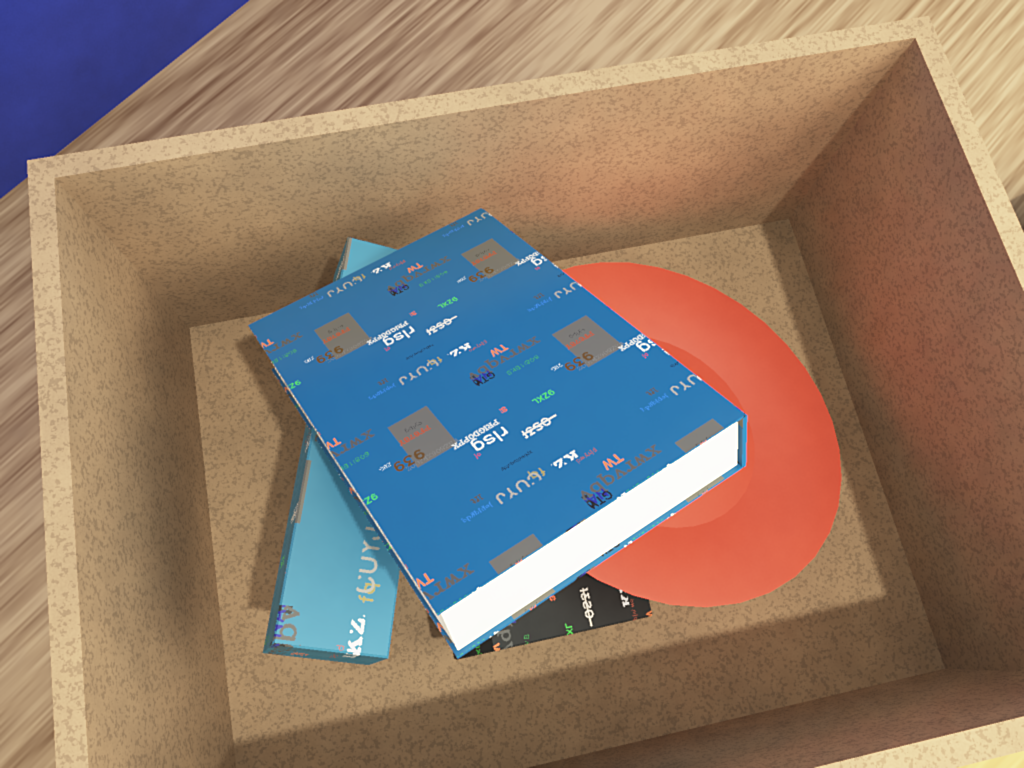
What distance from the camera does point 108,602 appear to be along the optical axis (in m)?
0.321

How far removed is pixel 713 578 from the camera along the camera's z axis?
39.8 cm

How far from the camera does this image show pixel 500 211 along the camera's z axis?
45.2 cm

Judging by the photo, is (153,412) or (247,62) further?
(247,62)

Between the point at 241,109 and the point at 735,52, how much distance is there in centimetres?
33.3

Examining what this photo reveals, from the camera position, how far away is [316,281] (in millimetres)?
484

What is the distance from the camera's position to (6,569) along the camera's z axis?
0.463m

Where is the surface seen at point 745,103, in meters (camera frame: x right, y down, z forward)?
(0.112, -0.134, 0.404)

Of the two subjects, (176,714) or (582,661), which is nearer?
(176,714)

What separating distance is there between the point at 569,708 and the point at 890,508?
0.215 metres

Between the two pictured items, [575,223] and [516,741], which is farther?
[575,223]

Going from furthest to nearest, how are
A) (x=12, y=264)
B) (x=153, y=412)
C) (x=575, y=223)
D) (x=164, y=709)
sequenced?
(x=12, y=264) > (x=575, y=223) > (x=153, y=412) > (x=164, y=709)

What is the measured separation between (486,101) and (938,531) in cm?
31.6

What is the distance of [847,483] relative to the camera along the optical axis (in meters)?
0.489

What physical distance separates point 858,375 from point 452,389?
28.2 cm

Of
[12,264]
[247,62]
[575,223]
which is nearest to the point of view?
[575,223]

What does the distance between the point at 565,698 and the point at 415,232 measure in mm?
261

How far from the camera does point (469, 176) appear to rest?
0.413 metres

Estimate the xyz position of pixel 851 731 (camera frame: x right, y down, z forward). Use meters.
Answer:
(0.136, 0.139, 0.338)

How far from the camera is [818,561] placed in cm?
47.5

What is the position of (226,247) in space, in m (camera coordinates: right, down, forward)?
(-0.145, -0.069, 0.428)

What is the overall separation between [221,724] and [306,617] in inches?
5.63

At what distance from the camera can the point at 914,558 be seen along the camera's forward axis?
1.538 ft
